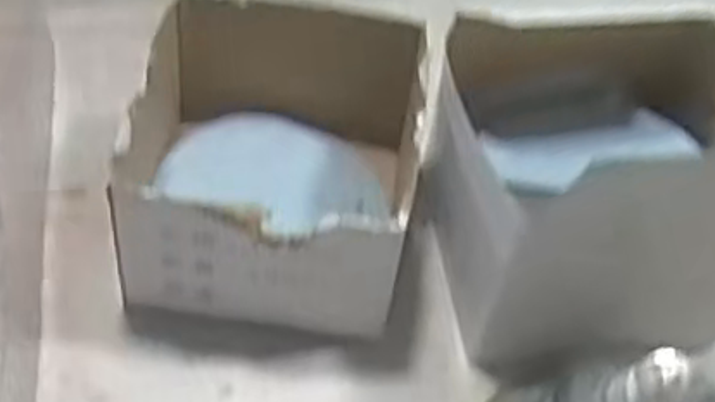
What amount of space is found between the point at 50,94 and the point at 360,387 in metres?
0.26

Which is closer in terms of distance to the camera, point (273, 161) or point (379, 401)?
point (379, 401)

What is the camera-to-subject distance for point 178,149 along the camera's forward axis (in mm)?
599

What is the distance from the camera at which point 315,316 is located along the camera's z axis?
0.54 metres

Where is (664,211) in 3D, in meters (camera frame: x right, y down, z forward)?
(0.127, 0.004, 0.467)

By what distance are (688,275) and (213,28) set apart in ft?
0.88

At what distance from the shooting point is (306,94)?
599mm

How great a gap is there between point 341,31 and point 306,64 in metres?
0.03

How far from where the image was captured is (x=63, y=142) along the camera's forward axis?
0.62 meters

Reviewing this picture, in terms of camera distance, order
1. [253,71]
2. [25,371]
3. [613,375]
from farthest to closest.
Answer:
[253,71]
[25,371]
[613,375]

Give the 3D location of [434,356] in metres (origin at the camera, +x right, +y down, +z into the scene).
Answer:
(0.038, 0.077, 0.551)

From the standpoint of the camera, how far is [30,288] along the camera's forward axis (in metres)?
0.55

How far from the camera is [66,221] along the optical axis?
0.58m

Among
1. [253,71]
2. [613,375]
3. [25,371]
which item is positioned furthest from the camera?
[253,71]

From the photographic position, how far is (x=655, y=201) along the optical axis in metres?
0.47

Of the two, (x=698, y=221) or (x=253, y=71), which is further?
(x=253, y=71)

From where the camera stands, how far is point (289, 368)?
1.766 ft

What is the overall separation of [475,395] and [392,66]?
0.571ft

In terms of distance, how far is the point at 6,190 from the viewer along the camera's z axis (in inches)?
23.20

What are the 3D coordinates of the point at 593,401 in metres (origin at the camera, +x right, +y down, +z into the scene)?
(0.094, 0.080, 0.450)

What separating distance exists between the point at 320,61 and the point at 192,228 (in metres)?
0.14

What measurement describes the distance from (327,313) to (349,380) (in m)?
0.04
